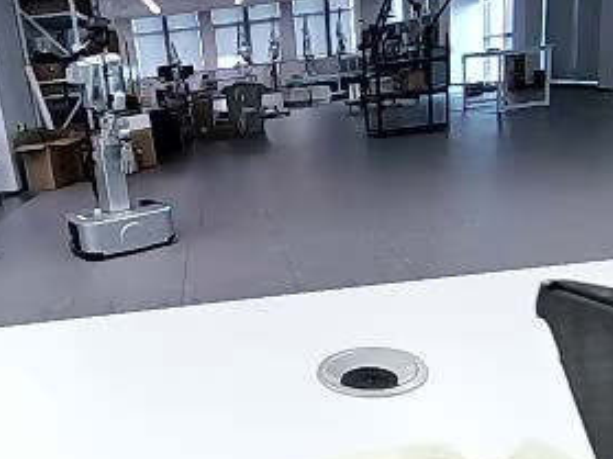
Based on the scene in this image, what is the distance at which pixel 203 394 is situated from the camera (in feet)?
1.193

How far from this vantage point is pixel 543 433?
11.96 inches

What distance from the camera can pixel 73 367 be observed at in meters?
0.409

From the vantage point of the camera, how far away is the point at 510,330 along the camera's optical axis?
41.9cm

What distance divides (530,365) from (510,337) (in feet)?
0.135

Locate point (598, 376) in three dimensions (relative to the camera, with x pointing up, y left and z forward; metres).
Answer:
(-0.019, -0.036, 0.085)

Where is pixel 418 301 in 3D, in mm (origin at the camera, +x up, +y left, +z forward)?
(-52, -79, 475)

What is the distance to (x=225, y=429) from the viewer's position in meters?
0.328

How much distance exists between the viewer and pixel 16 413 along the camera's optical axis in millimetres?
356

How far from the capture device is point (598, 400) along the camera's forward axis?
0.085 m

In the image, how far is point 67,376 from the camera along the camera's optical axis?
15.60 inches

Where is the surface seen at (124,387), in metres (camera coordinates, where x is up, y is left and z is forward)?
(-0.093, 0.108, 0.379)

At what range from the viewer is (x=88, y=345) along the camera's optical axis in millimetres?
439
